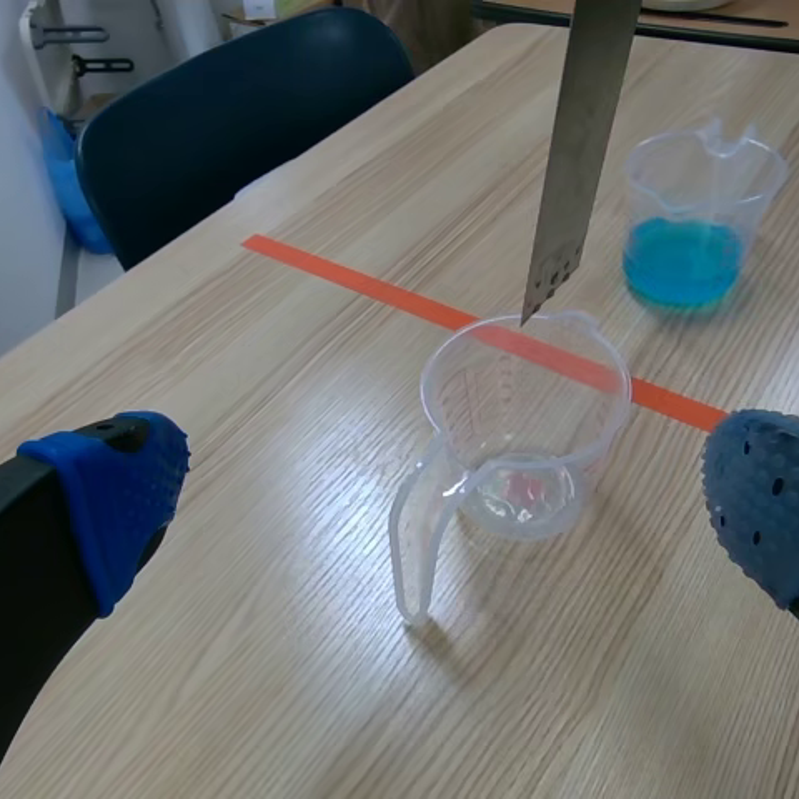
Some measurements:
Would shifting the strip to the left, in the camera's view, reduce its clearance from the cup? no
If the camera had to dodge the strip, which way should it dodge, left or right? left
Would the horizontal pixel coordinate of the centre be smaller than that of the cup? yes
